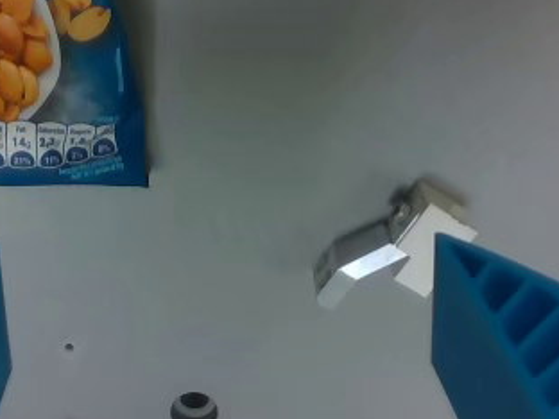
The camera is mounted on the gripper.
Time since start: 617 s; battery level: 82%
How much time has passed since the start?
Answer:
617 seconds have passed since the start.
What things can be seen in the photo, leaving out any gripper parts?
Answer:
Blue snack packet, silver and white object, small dark ring-shaped object, grey surface
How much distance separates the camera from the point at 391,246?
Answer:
About 317 mm.
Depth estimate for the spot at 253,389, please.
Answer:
About 353 mm.
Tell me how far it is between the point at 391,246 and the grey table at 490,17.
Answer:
About 70 mm.
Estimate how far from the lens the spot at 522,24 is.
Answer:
About 303 mm.
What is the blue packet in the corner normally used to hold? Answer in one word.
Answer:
Nuts
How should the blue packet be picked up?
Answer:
Gently by its edge, without crushing it
